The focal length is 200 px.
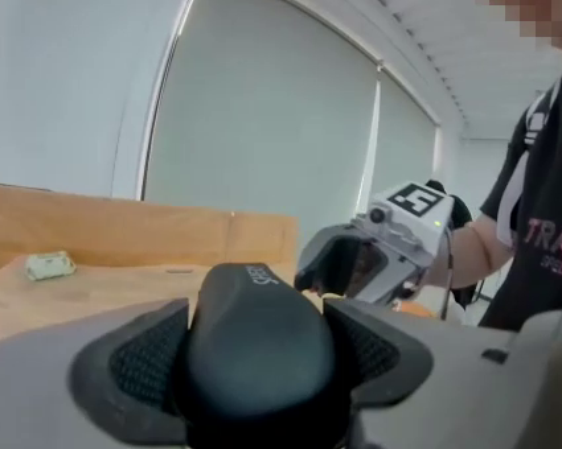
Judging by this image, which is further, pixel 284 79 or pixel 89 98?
pixel 284 79

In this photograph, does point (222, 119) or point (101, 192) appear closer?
point (101, 192)

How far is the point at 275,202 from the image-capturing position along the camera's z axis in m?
1.23

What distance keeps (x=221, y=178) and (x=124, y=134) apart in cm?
52.6

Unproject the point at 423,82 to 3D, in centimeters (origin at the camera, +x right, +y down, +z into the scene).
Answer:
(175.3, -160.5, 179.3)

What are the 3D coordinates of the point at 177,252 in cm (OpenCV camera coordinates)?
(-43.2, 12.8, 77.6)

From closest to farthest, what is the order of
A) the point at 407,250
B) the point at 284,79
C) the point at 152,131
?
the point at 407,250 → the point at 152,131 → the point at 284,79

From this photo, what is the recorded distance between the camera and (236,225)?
92.6cm

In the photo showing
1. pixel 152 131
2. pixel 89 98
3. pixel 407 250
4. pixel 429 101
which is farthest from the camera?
pixel 429 101

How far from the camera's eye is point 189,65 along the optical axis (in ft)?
2.53

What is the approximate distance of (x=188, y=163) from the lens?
2.954ft

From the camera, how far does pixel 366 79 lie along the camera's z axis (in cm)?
149.0

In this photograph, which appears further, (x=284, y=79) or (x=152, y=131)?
(x=284, y=79)

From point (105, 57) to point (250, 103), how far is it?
766 millimetres

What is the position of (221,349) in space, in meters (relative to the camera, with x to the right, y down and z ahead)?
(-0.021, 0.047, 0.066)

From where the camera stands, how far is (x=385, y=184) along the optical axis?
187.3 centimetres

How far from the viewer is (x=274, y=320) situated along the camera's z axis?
0.260 ft

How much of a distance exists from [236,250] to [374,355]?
92.0cm

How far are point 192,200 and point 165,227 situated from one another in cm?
26.5

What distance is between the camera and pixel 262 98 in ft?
3.39

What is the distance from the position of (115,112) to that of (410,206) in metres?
0.93

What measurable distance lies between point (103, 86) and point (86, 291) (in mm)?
753

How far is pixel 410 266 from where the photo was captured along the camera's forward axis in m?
0.17
